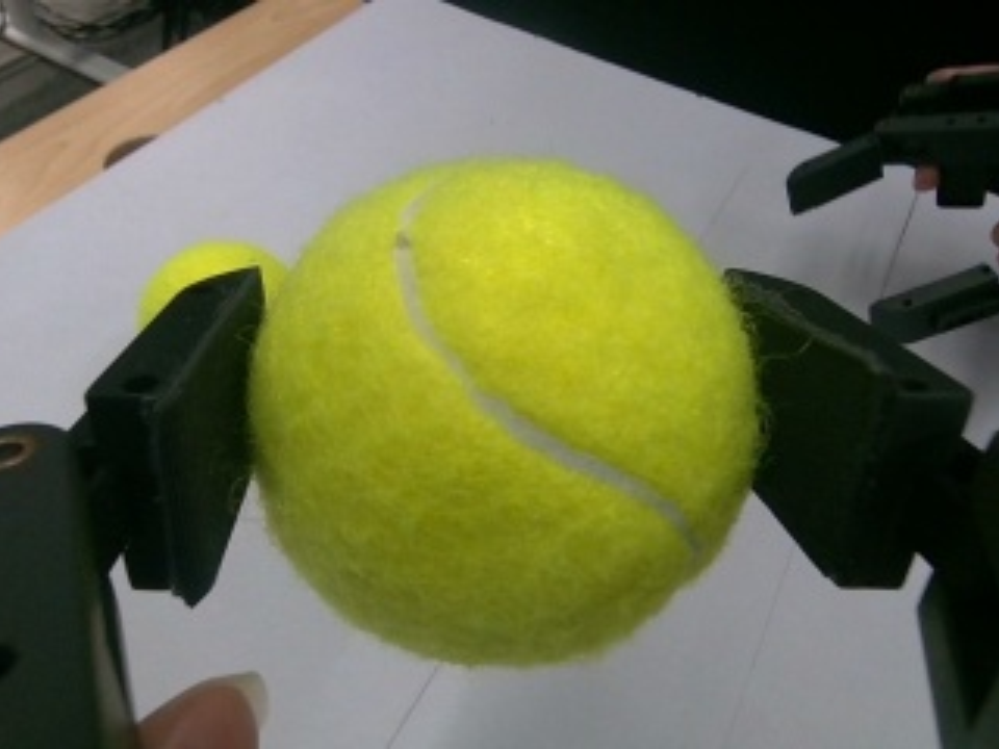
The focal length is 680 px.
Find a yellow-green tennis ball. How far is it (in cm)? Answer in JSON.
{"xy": [504, 397], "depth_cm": 7.4}
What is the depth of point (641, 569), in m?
0.079
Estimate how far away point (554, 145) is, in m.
0.416
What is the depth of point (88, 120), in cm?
44.5
